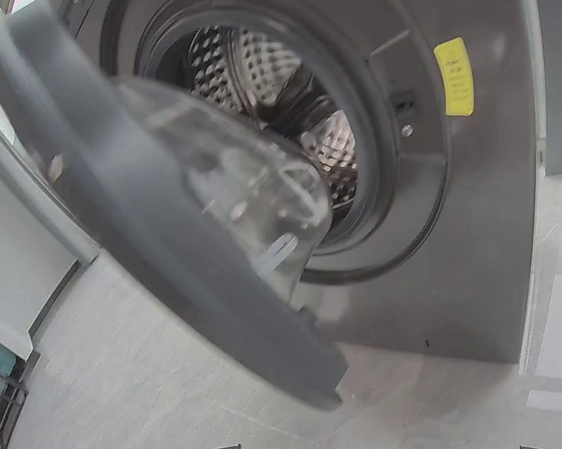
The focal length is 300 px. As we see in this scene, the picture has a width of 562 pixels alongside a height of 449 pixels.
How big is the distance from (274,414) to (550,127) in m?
1.024

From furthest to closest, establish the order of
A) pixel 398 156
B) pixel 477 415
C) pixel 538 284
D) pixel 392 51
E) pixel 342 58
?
pixel 538 284
pixel 477 415
pixel 398 156
pixel 342 58
pixel 392 51

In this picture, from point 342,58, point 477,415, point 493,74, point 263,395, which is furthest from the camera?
point 263,395

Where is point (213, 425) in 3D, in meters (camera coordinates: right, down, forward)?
(-0.202, 0.492, 0.660)

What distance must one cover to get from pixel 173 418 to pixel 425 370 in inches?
28.83

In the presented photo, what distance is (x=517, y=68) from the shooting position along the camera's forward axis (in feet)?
0.507

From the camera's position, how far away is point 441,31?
172 mm

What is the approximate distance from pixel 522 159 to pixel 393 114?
0.366ft

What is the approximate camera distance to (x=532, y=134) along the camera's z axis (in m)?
0.173

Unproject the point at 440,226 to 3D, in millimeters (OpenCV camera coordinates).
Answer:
(160, -4, 278)

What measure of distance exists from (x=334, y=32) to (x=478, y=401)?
1.807ft

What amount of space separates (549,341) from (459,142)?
0.450m

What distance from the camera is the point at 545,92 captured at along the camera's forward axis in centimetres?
56.7

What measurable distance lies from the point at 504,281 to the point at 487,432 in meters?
0.282

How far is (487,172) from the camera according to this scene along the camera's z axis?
0.699 feet

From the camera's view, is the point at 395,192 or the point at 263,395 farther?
the point at 263,395

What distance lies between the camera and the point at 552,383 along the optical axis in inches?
11.92

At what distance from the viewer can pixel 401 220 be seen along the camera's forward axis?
30.7 centimetres

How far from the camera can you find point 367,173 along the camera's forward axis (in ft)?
0.949

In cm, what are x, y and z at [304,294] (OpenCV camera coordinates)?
(4.1, 12.6, 53.8)

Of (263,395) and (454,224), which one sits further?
(263,395)

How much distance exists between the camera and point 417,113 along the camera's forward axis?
0.731ft

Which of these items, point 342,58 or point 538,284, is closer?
point 342,58
